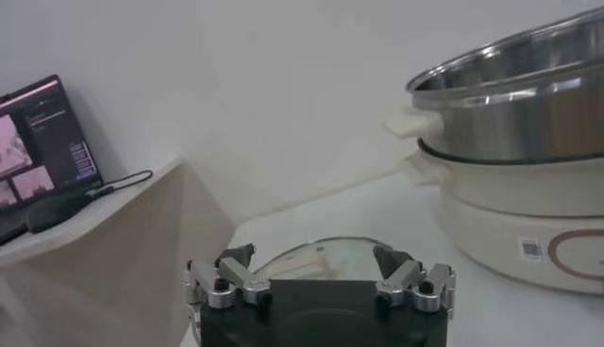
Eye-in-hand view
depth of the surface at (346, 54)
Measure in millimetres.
about 637mm
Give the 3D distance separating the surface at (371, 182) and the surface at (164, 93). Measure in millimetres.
about 500mm
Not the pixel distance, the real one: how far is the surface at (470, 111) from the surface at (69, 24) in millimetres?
about 789mm
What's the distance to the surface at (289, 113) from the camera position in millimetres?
about 680mm
